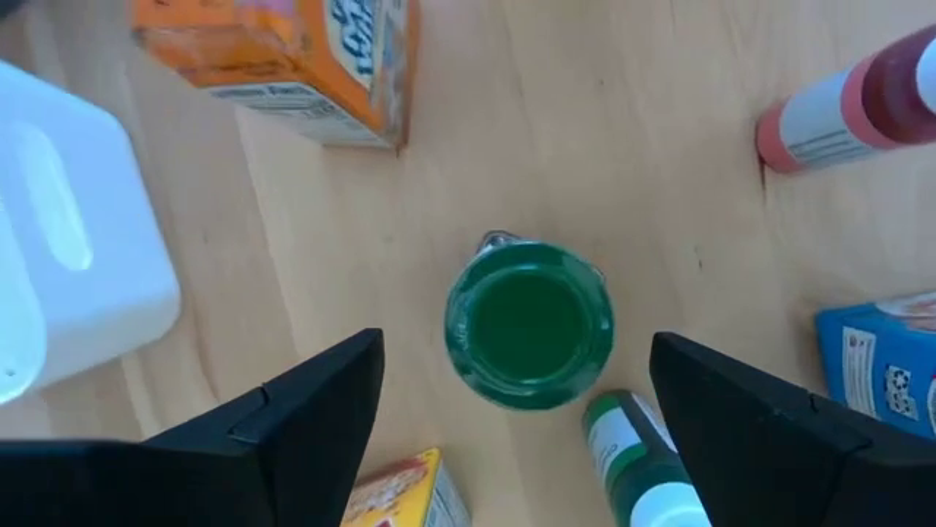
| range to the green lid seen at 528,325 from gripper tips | 1.4cm. |
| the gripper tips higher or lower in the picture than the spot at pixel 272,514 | Higher. |
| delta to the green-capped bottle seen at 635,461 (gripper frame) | Right by 4.6cm, down by 6.2cm and forward by 3.3cm. |
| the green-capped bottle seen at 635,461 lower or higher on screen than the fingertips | Lower. |
